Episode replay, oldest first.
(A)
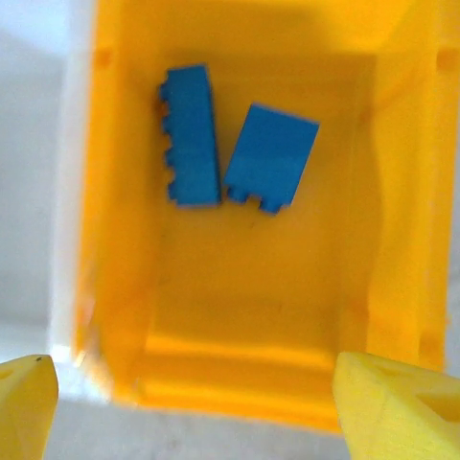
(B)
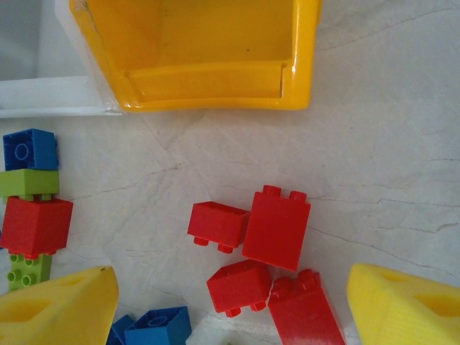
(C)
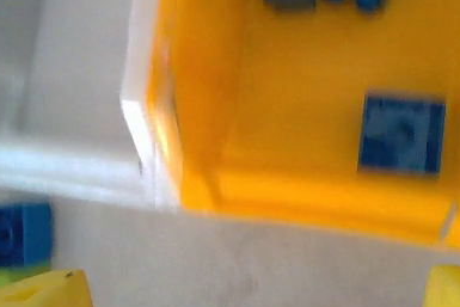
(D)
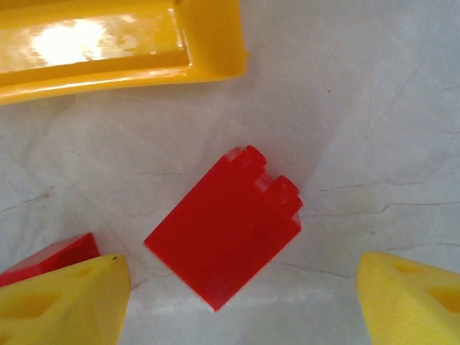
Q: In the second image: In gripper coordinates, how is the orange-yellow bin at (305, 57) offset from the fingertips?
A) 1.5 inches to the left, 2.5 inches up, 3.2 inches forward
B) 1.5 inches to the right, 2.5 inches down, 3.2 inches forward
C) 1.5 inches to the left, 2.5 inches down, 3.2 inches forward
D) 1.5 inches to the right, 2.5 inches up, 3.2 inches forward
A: D
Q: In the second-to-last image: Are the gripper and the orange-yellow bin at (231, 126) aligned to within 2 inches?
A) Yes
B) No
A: A
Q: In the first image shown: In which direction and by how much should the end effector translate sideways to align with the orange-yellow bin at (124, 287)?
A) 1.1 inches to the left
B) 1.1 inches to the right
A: A
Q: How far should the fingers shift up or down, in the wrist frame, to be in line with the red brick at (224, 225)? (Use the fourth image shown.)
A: 0.3 inches up
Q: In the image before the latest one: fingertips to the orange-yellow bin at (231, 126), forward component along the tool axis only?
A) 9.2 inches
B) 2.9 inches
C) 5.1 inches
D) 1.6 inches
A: C
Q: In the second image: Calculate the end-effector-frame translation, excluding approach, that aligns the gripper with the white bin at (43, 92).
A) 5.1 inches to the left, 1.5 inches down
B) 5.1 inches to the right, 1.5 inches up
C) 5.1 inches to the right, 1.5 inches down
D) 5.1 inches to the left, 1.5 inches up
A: D
